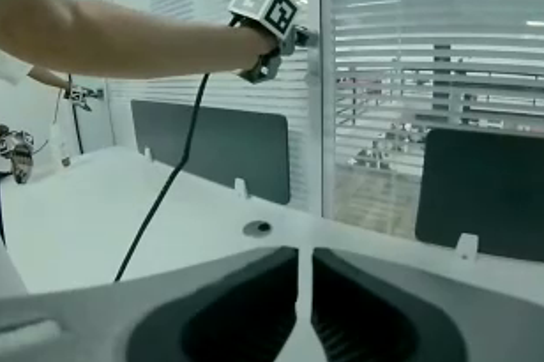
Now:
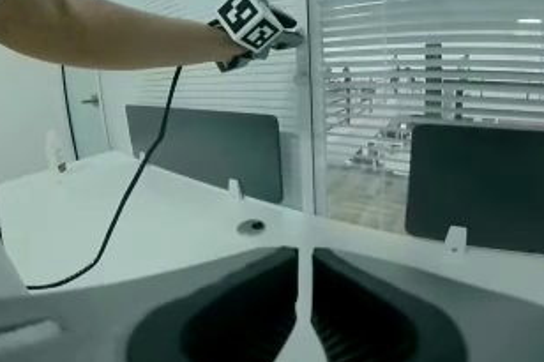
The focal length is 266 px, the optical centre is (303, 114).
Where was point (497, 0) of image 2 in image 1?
[515, 4]
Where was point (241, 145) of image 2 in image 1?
[248, 144]
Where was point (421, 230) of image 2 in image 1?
[431, 237]
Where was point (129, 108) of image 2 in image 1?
[135, 103]
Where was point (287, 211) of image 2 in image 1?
[293, 212]
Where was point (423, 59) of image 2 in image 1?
[431, 61]
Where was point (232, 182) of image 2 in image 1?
[238, 181]
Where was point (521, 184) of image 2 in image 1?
[534, 192]
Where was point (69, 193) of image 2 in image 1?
[73, 190]
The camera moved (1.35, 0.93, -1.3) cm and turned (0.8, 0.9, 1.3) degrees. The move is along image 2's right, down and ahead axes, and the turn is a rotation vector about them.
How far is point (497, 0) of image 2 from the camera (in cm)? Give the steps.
Match in image 1: (515, 4)
Lens distortion: too large to triangulate
Depth ≈ 41.3 cm
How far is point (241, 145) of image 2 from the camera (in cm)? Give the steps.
Match in image 1: (248, 144)
Lens distortion: small
With the camera's turn undone = (248, 144) rotated by (-0.8, -0.9, -1.3) degrees = (244, 149)
Shift in y = 149 − 145 = 4 px, too small to triangulate
Depth ≈ 72.2 cm
